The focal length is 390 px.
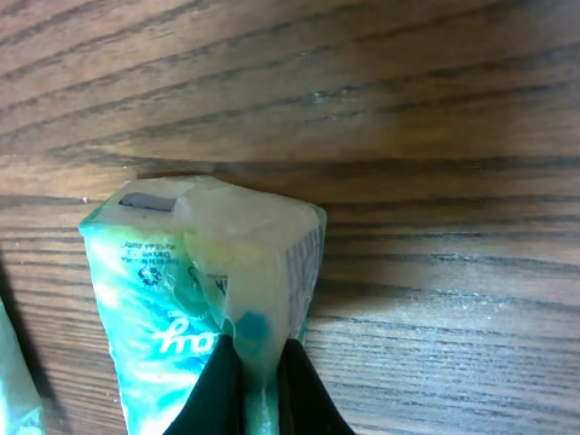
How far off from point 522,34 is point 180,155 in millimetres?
72

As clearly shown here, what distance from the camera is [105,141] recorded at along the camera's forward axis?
0.098 metres

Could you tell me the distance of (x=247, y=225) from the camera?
0.082 m

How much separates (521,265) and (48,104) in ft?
0.387

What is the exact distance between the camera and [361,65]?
0.075 m

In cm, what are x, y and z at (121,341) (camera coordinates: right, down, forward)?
(-4.3, 3.1, 9.7)

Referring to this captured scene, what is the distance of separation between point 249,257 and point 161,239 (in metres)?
0.020

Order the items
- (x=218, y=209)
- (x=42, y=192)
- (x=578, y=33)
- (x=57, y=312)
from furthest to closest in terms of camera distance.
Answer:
(x=57, y=312) > (x=42, y=192) > (x=218, y=209) > (x=578, y=33)

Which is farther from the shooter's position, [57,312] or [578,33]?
[57,312]

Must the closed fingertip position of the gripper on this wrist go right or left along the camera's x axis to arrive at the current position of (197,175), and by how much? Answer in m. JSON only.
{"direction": "left", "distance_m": 0.018}

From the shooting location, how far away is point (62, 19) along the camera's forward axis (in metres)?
0.087

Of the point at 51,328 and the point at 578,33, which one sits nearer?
the point at 578,33

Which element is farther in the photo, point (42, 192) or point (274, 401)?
point (42, 192)

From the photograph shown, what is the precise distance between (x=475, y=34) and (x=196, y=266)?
6.8 centimetres

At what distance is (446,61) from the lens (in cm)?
7.1

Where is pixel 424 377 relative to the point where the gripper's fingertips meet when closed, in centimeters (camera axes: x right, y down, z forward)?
(3.9, 0.7, 0.8)

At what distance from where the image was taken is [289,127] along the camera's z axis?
0.275ft

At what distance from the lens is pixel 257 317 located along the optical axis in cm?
7.9

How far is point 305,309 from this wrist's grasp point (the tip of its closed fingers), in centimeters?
1.4

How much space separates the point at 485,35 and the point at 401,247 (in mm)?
44

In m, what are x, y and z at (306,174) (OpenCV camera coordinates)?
(0.004, -0.010, 0.087)

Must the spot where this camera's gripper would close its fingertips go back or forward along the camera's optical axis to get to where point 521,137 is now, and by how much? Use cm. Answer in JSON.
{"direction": "back", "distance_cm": 2.2}

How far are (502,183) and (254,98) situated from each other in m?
0.052

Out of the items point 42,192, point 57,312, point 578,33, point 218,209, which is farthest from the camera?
point 57,312

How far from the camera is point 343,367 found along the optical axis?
0.356 ft

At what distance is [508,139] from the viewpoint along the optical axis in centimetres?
7.4

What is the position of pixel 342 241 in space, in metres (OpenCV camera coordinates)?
(0.012, 0.005, 0.092)
